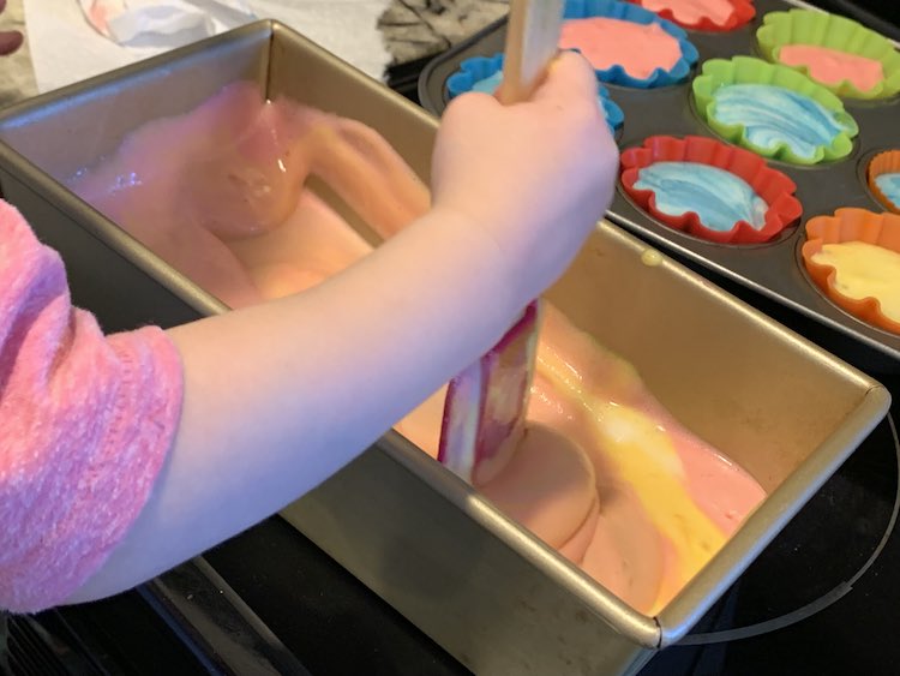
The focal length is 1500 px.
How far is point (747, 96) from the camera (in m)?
0.61
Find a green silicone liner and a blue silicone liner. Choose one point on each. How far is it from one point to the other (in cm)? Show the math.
Green silicone liner: pixel (775, 78), depth ~ 62.5 cm
Blue silicone liner: pixel (496, 66), depth ~ 58.7 cm
Difference in the image plane ~ 11.8 cm
Depth difference = 62.5 - 58.7 = 3.8 cm
Straight-line distance = sqrt(difference in the image plane**2 + depth difference**2) = sqrt(11.8**2 + 3.8**2) = 12.4 cm
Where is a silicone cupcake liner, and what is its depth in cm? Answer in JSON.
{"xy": [720, 160], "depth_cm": 57.6}
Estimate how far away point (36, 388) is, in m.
0.32
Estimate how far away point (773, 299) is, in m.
0.51
